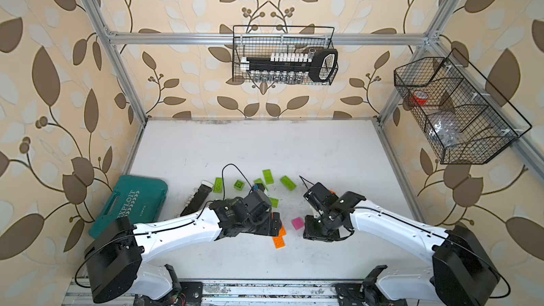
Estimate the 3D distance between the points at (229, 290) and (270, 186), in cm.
39.2
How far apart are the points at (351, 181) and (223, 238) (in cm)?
64.5
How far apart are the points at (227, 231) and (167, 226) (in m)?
0.14
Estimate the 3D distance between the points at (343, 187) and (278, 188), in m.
0.26
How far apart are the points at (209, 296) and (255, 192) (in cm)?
39.7
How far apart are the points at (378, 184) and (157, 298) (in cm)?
87.2
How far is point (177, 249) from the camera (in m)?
0.50
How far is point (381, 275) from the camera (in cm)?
64.1
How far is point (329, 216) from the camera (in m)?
0.62
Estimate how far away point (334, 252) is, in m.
0.84
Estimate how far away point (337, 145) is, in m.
1.13
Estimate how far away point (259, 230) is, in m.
0.71
